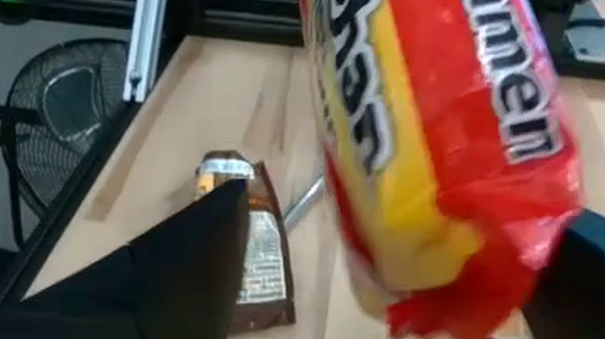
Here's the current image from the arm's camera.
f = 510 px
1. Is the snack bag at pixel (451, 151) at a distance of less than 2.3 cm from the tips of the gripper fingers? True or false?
false
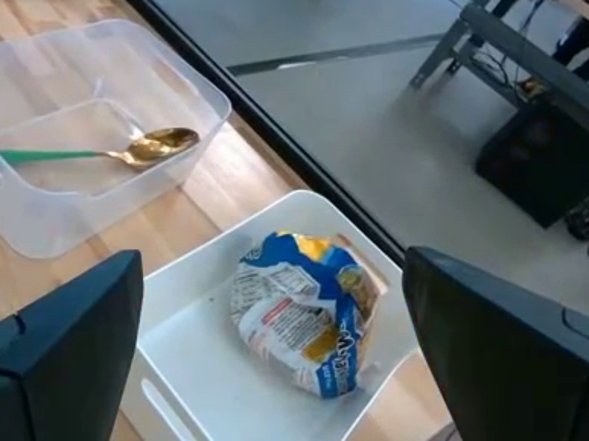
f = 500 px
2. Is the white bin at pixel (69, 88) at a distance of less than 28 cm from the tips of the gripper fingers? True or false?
false
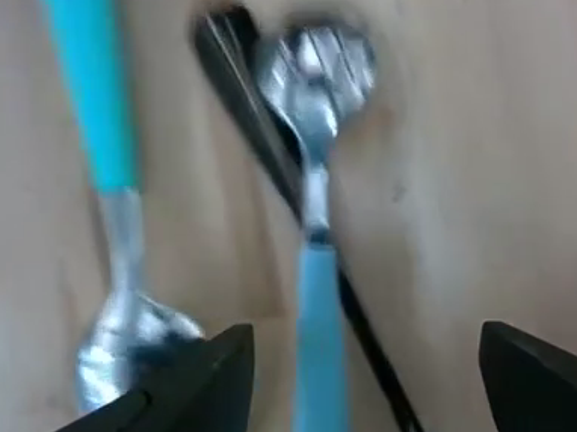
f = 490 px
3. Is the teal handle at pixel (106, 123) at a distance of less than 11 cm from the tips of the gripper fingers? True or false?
true
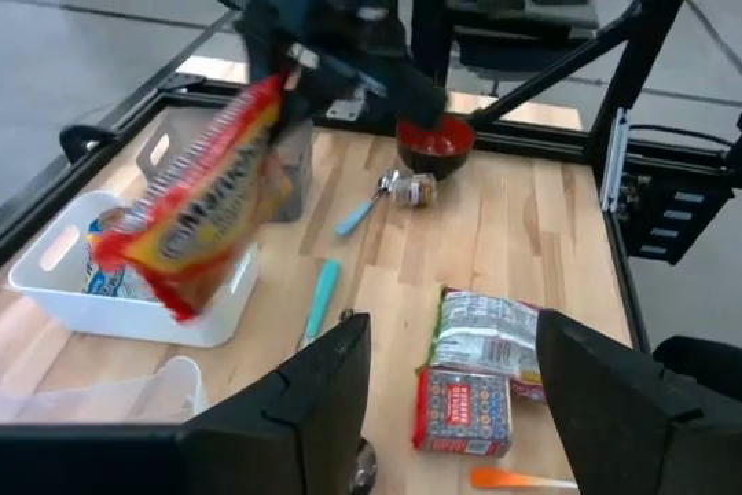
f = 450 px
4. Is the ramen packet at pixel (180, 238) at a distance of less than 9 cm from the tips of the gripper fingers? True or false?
false
